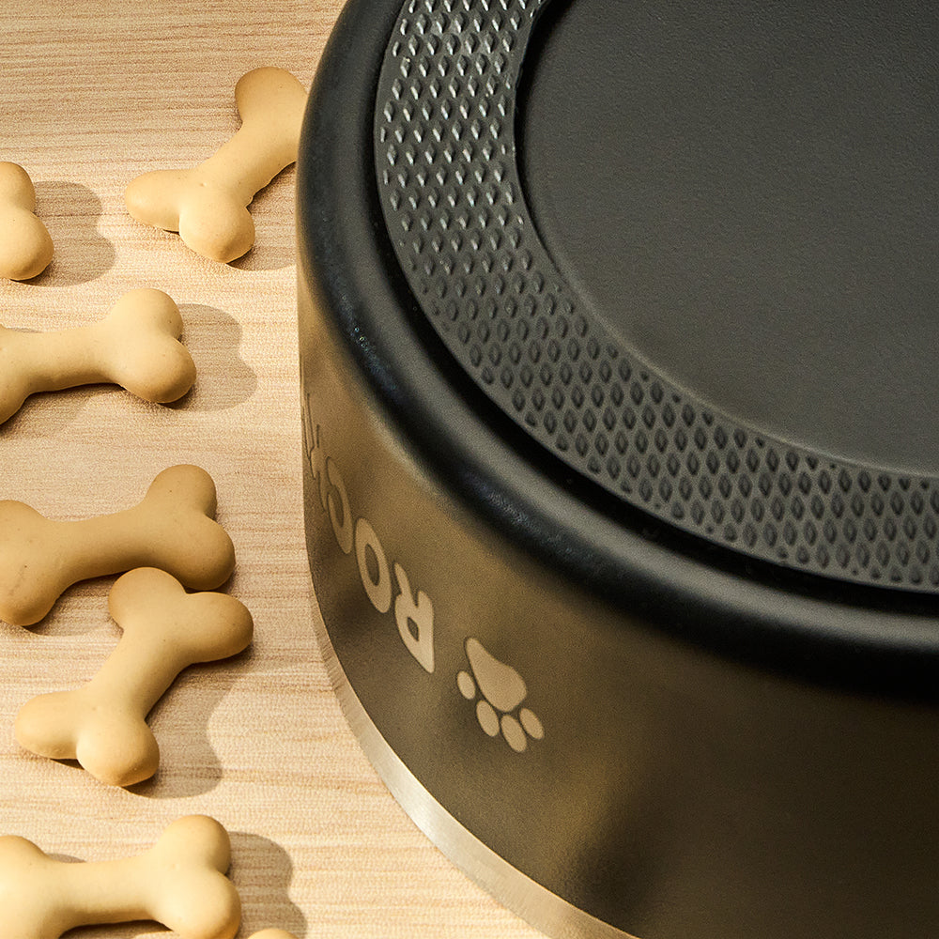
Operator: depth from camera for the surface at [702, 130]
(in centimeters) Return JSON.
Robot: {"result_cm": 28.2}
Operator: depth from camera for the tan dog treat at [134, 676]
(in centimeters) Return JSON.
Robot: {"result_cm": 31.7}
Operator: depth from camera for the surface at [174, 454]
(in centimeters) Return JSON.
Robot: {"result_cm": 35.3}
